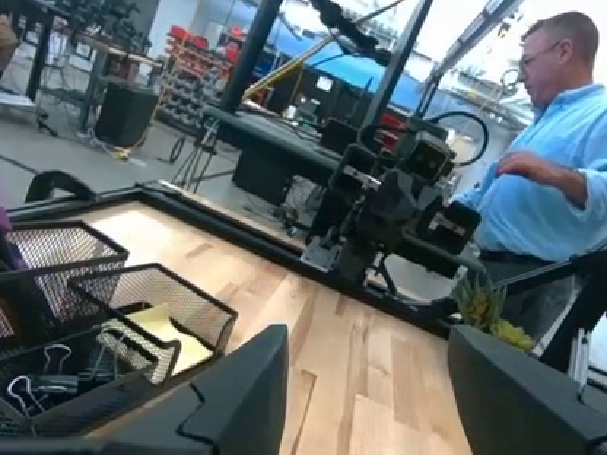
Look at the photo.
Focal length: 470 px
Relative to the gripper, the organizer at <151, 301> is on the left.
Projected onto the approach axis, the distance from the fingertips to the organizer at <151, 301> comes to 26.1cm.
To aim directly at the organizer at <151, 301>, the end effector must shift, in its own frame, down.
